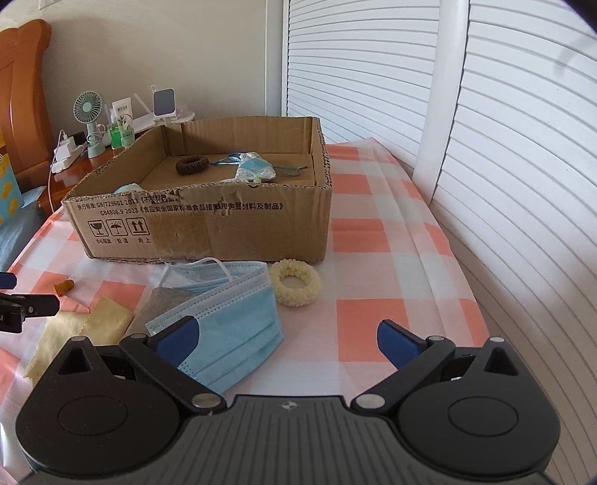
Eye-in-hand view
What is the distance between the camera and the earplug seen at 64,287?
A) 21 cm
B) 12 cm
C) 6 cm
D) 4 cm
A

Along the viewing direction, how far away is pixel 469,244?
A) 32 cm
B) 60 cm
A

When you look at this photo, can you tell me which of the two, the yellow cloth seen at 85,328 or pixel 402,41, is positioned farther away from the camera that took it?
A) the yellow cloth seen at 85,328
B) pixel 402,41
B

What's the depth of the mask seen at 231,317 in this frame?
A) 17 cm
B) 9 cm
A

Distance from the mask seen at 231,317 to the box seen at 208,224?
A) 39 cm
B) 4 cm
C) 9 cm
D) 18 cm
C

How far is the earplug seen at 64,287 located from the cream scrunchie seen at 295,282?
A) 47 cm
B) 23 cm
B

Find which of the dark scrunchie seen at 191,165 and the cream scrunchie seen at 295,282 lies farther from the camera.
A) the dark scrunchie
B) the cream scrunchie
A

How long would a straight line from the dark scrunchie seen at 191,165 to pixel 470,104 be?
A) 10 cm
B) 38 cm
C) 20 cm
B

